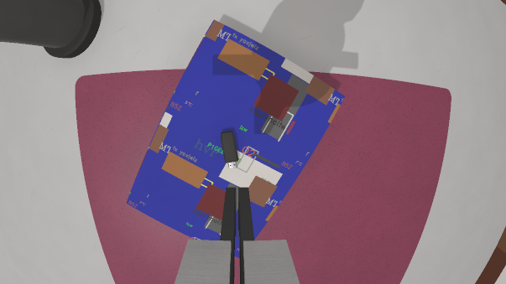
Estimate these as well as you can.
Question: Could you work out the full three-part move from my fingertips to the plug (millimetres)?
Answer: 7 mm to the left, 16 mm up, 75 mm forward

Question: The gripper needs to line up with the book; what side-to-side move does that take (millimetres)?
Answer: 21 mm to the right

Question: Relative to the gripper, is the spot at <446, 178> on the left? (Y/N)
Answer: N

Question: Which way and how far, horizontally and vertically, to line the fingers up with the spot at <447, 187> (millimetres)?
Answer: 337 mm to the right, 66 mm down

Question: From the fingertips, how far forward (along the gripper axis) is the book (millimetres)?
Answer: 83 mm

